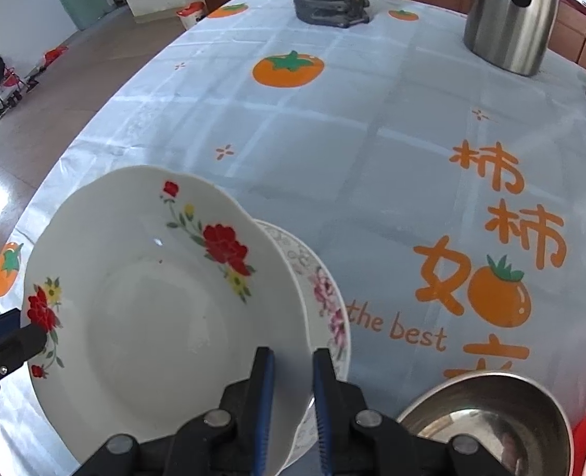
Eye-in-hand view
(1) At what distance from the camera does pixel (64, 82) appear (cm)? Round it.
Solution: 265 centimeters.
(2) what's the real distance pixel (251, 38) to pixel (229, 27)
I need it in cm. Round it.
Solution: 9 centimeters.
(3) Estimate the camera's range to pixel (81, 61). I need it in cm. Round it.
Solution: 288 centimeters.
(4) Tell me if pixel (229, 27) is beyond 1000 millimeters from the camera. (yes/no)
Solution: No.
